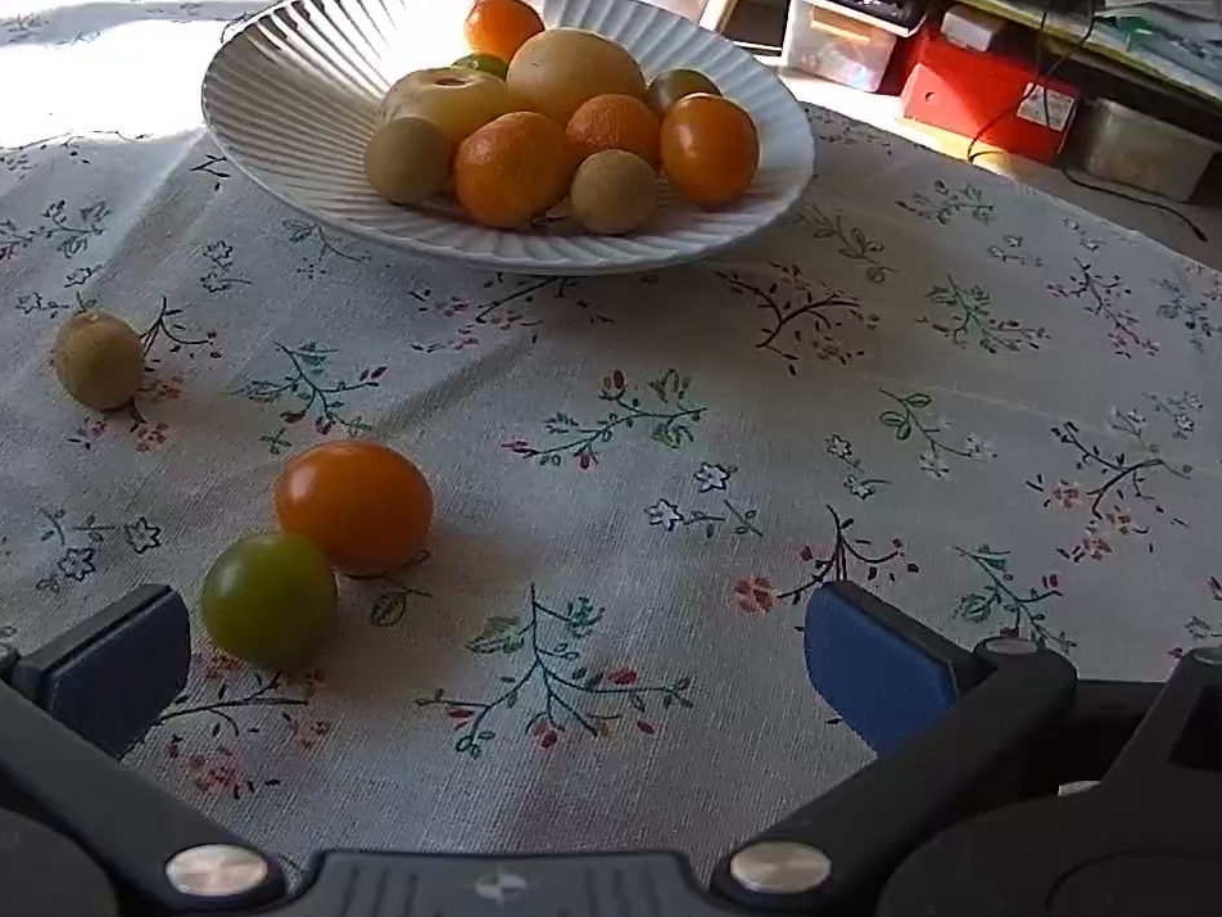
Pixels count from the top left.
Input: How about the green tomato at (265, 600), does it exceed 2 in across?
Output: no
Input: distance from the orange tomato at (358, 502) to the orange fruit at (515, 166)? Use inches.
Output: 4.6 in
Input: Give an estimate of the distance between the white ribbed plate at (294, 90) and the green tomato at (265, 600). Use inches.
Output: 8.0 in
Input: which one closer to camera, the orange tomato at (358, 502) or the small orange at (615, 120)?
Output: the orange tomato
